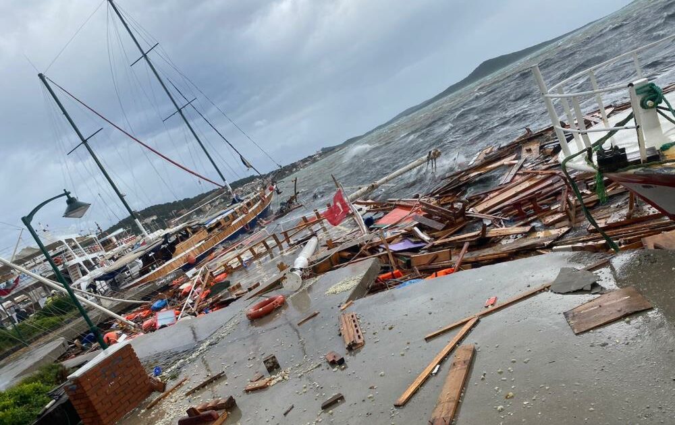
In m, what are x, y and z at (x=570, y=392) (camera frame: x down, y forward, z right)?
(1.37, 3.00, 1.77)

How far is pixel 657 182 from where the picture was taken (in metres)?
4.35

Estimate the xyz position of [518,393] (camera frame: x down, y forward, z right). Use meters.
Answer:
(1.47, 3.20, 1.47)

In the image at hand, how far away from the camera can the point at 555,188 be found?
9453 millimetres

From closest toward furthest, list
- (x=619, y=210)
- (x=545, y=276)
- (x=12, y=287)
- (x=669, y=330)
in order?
(x=669, y=330) < (x=545, y=276) < (x=619, y=210) < (x=12, y=287)

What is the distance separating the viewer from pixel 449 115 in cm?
5150

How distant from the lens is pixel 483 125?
29859mm

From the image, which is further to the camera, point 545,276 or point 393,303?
point 393,303

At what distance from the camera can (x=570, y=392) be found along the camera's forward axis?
9.83ft

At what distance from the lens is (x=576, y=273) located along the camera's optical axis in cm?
442

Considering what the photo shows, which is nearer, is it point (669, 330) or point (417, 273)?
point (669, 330)

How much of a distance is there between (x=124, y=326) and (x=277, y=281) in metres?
9.58

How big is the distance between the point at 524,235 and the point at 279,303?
5284mm

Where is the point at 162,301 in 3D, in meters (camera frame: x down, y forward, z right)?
(4.09, 18.02, -8.01)

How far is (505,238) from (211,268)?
16441mm

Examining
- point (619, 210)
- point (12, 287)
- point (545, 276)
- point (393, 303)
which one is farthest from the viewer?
point (12, 287)

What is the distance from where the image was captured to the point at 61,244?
40.9m

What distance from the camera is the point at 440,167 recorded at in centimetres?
2242

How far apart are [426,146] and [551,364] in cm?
3382

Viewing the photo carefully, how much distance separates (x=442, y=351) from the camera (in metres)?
4.13

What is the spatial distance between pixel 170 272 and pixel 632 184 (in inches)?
1056

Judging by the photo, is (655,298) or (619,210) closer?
(655,298)

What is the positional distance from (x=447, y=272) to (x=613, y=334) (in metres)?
4.23
